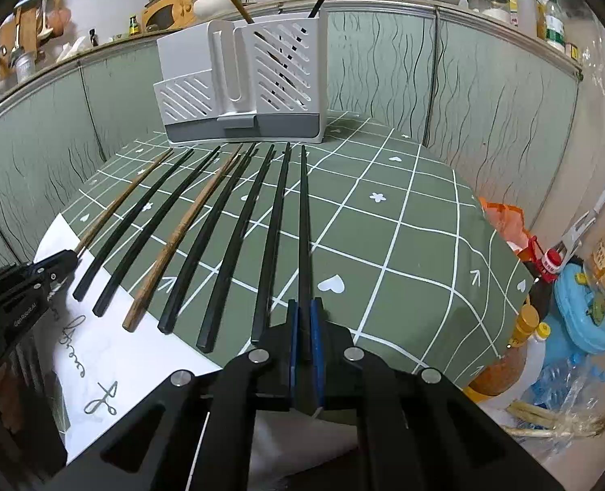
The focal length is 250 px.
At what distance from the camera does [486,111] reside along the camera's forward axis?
43.2 centimetres

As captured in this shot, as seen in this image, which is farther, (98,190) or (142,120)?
(142,120)

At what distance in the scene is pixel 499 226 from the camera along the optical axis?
0.494 meters

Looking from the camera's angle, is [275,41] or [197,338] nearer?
[197,338]

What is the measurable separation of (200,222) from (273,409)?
0.158 metres

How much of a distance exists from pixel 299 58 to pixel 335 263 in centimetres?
22.9

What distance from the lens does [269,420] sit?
89 millimetres

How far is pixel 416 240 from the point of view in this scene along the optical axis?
0.543 ft

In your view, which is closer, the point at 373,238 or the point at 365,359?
the point at 365,359

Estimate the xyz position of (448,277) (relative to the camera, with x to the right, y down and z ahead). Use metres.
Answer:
(0.094, 0.021, 0.140)

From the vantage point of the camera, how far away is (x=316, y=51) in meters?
0.210

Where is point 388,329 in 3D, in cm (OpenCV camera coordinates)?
(4.5, 4.4, 12.0)

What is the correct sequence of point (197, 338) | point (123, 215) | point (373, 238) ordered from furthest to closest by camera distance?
point (123, 215)
point (373, 238)
point (197, 338)

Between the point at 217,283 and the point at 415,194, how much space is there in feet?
0.592

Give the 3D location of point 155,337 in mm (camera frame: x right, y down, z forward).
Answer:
(-84, 52, 117)

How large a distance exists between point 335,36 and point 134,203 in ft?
2.141

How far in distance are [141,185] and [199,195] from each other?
108 mm

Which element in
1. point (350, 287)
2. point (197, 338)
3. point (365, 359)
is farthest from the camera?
point (350, 287)

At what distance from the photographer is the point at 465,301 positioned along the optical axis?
0.134m

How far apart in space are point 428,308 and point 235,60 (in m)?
0.315

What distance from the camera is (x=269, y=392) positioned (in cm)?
6.6

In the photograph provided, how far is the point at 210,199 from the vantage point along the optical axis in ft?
0.686

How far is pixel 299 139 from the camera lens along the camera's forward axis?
0.968 ft
